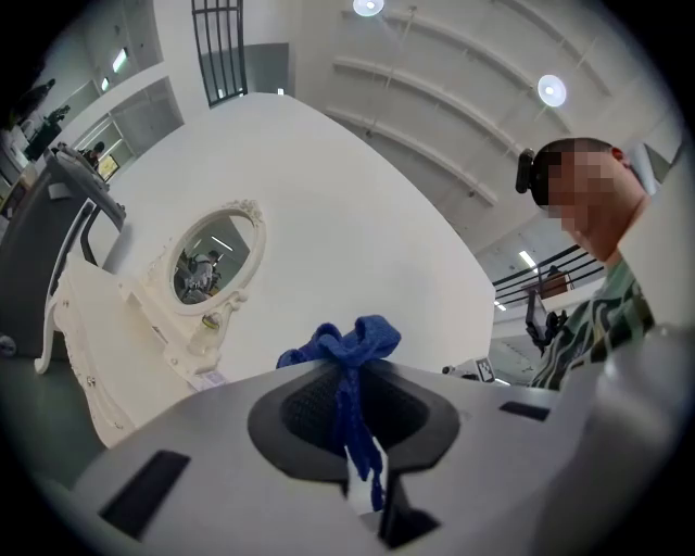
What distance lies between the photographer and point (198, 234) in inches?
29.69

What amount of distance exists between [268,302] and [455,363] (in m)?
1.061

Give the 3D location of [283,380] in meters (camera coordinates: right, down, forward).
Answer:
(-0.031, 0.050, 0.070)

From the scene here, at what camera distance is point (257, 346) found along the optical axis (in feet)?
2.052

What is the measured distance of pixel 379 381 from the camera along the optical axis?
77 millimetres

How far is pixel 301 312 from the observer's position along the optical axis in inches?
28.11

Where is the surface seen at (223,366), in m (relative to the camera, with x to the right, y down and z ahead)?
(-0.532, 0.381, 0.559)

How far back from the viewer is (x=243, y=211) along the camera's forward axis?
0.780 m

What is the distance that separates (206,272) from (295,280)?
496mm

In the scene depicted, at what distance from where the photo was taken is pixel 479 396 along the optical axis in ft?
0.150

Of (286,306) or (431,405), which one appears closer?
(431,405)

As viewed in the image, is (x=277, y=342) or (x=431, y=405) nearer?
(x=431, y=405)

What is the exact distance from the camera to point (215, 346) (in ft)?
1.859

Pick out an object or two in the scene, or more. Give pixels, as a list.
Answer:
- cloth (345,351)

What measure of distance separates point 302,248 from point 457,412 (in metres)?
0.846

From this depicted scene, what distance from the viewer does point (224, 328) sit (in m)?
0.603

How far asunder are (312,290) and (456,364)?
918mm

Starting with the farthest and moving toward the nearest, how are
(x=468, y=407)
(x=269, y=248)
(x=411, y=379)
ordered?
1. (x=269, y=248)
2. (x=411, y=379)
3. (x=468, y=407)
